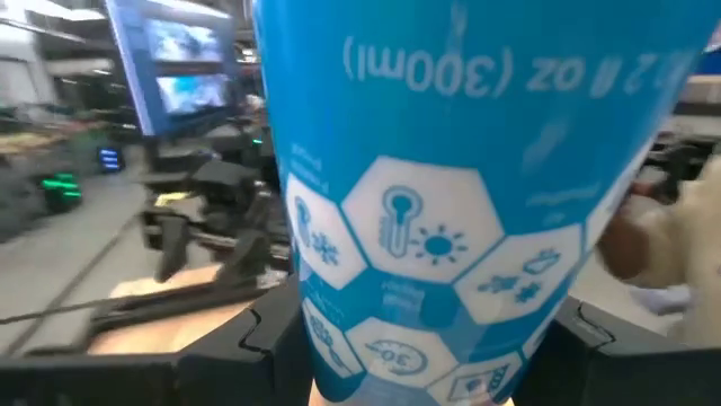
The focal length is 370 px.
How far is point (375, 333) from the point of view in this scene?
0.198 ft

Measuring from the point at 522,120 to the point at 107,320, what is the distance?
31.20 inches

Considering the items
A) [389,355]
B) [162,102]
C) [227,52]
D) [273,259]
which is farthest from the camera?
[227,52]

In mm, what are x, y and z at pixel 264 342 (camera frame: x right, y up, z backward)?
(-17, -23, -61)

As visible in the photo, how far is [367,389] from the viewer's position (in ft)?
0.23

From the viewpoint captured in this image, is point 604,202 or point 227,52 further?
point 227,52

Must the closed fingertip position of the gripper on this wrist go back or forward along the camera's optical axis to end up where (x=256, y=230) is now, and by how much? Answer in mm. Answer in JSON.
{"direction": "forward", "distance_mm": 312}

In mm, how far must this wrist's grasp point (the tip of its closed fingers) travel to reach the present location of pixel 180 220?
374

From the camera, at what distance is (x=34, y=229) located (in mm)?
3774

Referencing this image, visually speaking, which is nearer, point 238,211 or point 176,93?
point 238,211

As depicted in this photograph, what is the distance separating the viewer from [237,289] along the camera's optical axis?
0.72 m

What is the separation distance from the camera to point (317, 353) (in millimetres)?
75

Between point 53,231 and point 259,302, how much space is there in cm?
477.7

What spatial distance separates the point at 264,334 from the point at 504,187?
47mm

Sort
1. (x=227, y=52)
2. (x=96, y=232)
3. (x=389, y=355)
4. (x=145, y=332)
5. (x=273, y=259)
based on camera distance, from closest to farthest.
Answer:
(x=389, y=355) → (x=273, y=259) → (x=145, y=332) → (x=227, y=52) → (x=96, y=232)

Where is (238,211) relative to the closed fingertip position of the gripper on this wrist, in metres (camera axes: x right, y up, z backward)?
(-0.158, 0.013, -0.321)

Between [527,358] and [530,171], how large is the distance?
0.141 feet

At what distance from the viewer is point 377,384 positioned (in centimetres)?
6.8

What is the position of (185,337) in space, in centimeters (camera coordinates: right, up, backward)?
(-30.2, -22.3, -61.4)

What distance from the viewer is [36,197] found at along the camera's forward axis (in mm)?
3999

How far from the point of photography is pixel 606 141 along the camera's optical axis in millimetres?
41

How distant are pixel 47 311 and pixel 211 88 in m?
2.07

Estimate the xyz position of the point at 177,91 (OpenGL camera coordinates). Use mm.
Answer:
(-606, 373, -1179)

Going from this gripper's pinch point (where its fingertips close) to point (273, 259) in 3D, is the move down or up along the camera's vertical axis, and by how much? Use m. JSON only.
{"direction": "down", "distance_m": 0.044}

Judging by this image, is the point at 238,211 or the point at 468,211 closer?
the point at 468,211

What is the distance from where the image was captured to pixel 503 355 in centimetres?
6.2
